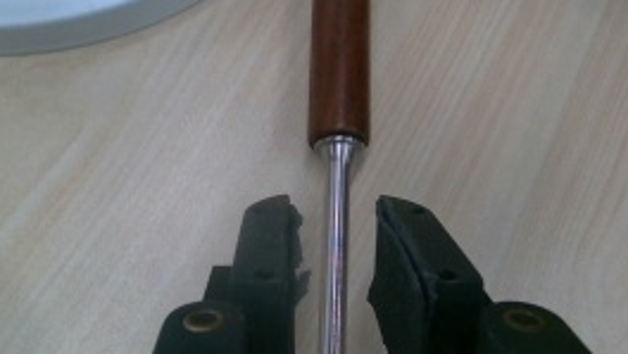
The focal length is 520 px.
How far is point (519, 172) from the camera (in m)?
0.16
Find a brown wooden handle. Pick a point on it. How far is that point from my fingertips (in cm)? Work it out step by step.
Where the fingertips would meet: pixel (327, 241), depth ≈ 11.4 cm
Brown wooden handle: pixel (341, 13), depth ≈ 14.8 cm
Ahead = object depth - fingertip depth = 14.8 - 11.4 = 3.4 cm
Right of the fingertips ≈ 0.7 cm
Down from the fingertips ≈ -6.3 cm
Total distance = sqrt(ahead^2 + right^2 + down^2) = sqrt(3.4^2 + 0.7^2 + (-6.3)^2) = 7.2 cm
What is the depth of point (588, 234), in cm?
15.6
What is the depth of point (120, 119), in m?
0.15
